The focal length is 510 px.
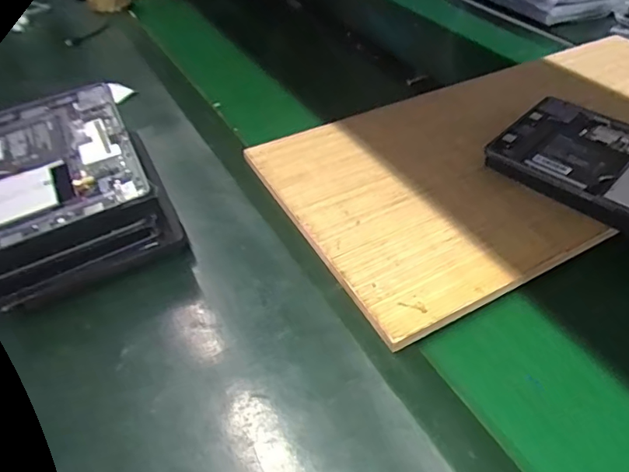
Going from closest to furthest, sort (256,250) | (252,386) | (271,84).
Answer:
1. (252,386)
2. (256,250)
3. (271,84)

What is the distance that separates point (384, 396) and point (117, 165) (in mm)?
367

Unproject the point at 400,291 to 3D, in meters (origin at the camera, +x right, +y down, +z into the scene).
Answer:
(0.081, 0.052, 0.469)

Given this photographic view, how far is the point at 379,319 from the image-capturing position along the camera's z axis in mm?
447

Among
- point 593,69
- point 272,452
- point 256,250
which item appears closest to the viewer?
point 272,452

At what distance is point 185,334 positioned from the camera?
491mm

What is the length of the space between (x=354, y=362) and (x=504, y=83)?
1.673ft

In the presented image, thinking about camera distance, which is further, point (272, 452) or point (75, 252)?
point (75, 252)

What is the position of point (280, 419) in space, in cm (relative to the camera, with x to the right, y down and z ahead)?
(-2.7, 14.8, 41.4)

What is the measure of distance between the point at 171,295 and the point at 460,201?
1.059 ft

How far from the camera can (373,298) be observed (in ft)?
1.53

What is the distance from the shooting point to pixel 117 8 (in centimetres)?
119.5

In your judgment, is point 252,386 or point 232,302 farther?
point 232,302

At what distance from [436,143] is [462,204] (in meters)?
0.13

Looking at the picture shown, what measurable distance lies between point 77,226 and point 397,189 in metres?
0.33

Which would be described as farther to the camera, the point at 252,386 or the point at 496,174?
the point at 496,174

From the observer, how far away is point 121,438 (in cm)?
41.7

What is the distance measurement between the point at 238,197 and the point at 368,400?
0.32 m

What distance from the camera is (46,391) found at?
450 mm

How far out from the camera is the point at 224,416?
425mm

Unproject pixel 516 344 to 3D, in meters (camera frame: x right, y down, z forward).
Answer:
(0.185, 0.099, 0.449)

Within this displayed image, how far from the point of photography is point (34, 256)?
500 mm

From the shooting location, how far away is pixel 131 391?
1.486 feet
